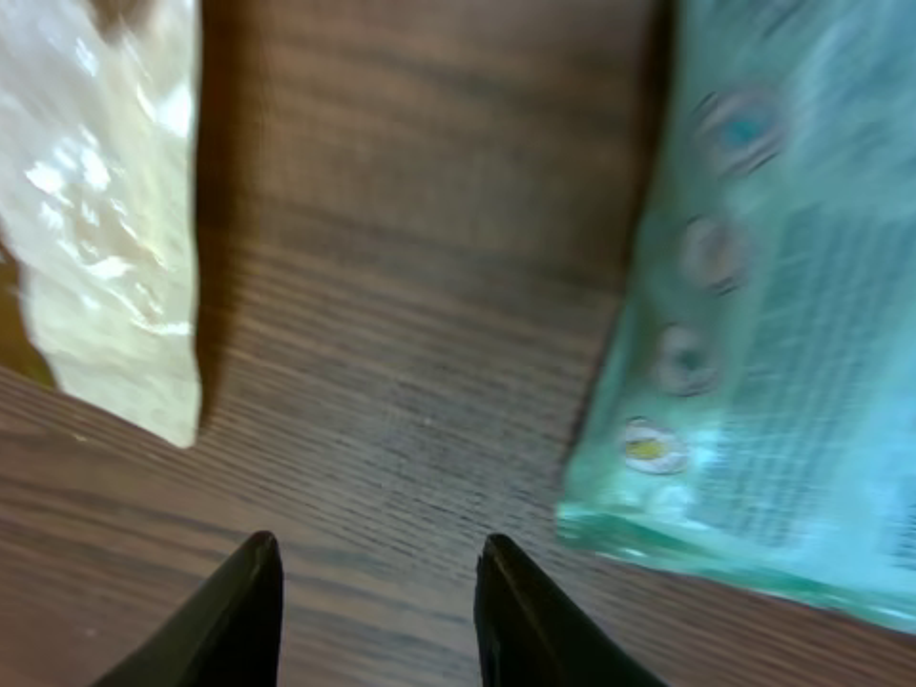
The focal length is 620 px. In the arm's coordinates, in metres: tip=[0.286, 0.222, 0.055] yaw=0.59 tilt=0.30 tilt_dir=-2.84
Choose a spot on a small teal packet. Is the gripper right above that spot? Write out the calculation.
Small teal packet: pixel (783, 464)
Spot straight below the gripper: (447, 408)
Gap right in the picture ≈ 0.071 m
Gap up in the picture ≈ -0.003 m
Picture right, in the arm's axes = (cos(yaw), sin(yaw)) = (cos(0.59), sin(0.59)) = (0.831, 0.556)
Picture up, in the arm's axes = (-sin(yaw), cos(yaw)) = (-0.556, 0.831)
Move = gap right · picture right + gap up · picture up = 0.071 · (0.831, 0.556) + (-0.003) · (-0.556, 0.831) = (0.061, 0.037) m
New position = tip + move = (0.286, 0.222) + (0.061, 0.037) = (0.347, 0.259) m
Length of the move = √(0.061² + 0.037²) = 0.071 m
Lined up (within 0.02 m)? 0.071 ≥ 0.02, so no
